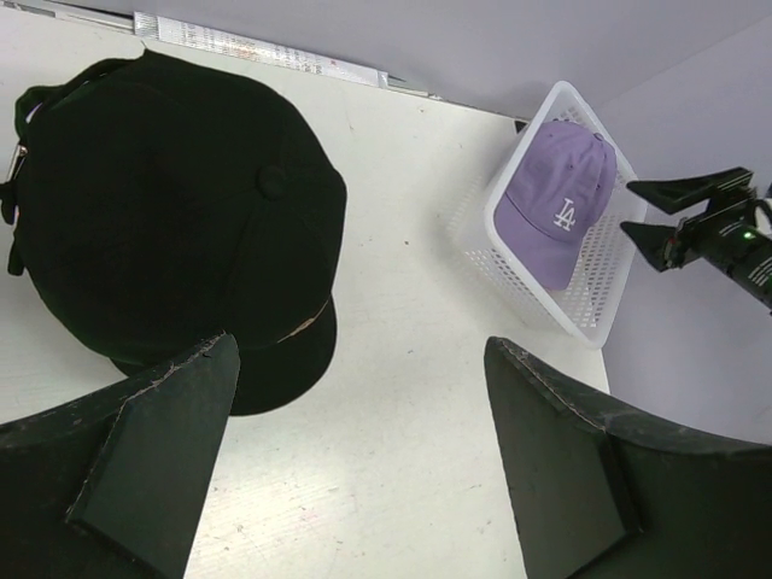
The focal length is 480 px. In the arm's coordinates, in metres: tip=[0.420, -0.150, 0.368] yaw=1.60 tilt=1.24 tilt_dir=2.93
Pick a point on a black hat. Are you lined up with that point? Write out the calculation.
Black hat: pixel (173, 193)
Spot straight below the gripper: (154, 400)
Gap right in the picture ≈ -0.047 m (measured parallel to the ground, though from here the point appears right of the landing spot)
Gap up in the picture ≈ 0.079 m
Picture right, in the arm's axes = (cos(yaw), sin(yaw)) = (cos(1.60), sin(1.60)) = (-0.029, 1.000)
Picture up, in the arm's axes = (-sin(yaw), cos(yaw)) = (-1.000, -0.029)
Move = gap right · picture right + gap up · picture up = -0.047 · (-0.029, 1.000) + 0.079 · (-1.000, -0.029) = (-0.078, -0.049) m
Target = tip + move = (0.420, -0.150) + (-0.078, -0.049) = (0.342, -0.199) m
Distance to move = √((-0.078)² + (-0.049)²) = 0.092 m
Lined up (within 0.02 m)? 0.092 ≥ 0.02, so no
